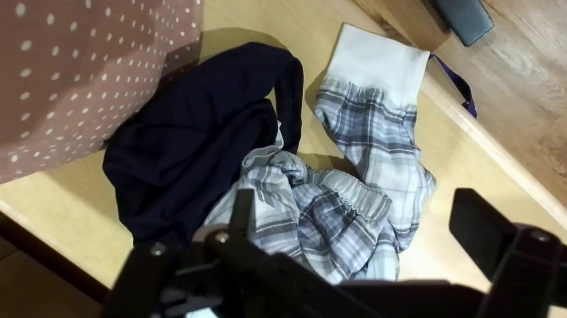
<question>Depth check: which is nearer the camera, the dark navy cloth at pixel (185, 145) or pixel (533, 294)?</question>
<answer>Pixel (533, 294).</answer>
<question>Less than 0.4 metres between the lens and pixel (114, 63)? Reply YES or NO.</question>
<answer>YES.</answer>
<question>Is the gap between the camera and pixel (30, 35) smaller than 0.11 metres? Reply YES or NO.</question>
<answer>NO.</answer>
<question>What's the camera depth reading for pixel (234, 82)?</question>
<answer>0.391 metres.</answer>
